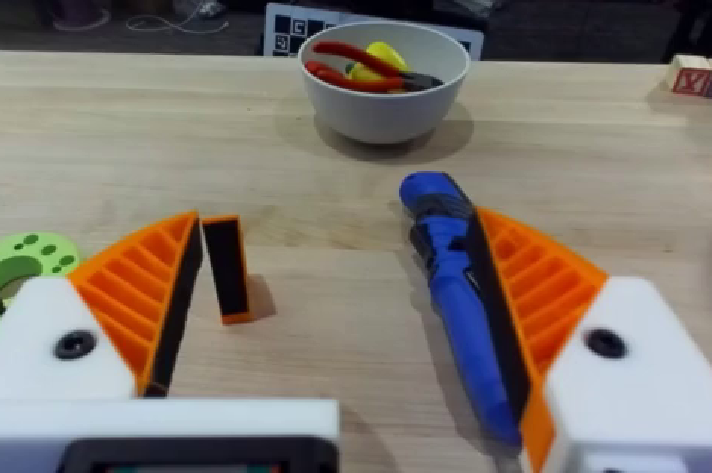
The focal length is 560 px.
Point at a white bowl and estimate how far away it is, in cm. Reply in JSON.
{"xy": [375, 117], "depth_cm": 45.0}
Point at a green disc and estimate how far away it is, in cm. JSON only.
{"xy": [35, 253], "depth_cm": 37.3}
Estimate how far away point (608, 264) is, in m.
0.39
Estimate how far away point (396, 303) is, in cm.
36.5
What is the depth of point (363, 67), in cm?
51.0
